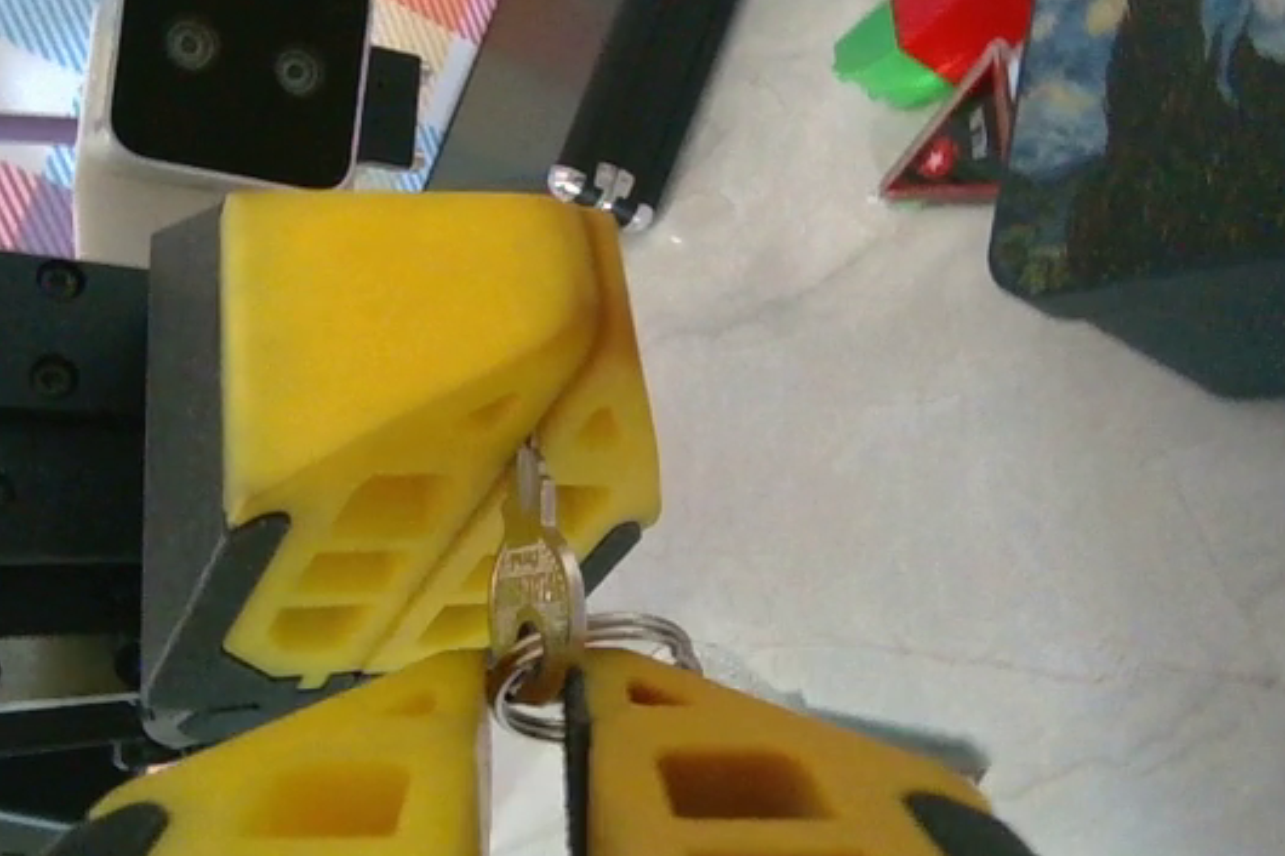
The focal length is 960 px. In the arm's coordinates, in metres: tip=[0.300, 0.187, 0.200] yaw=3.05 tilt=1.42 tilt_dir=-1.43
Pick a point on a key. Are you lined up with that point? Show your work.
Key: pixel (534, 588)
Where the gripper would land if it went straight down: (530, 701)
Gap right in the picture: about 0.011 m
Gap up in the picture: about 0.005 m
Picture right, in the arm's axes = (cos(yaw), sin(yaw)) = (cos(3.05), sin(3.05)) = (-0.996, 0.091)
Picture up, in the arm's axes = (-sin(yaw), cos(yaw)) = (-0.091, -0.996)
Move = gap right * picture right + gap up * picture up = 0.011 * (-0.996, 0.091) + 0.005 * (-0.091, -0.996) = (-0.011, -0.004) m
Target = tip + move = (0.300, 0.187) + (-0.011, -0.004) = (0.289, 0.183) m
Length of the move = sqrt((-0.011)^2 + (-0.004)^2) = 0.012 m
Lined up (within 0.02 m)? 0.012 < 0.02, so yes
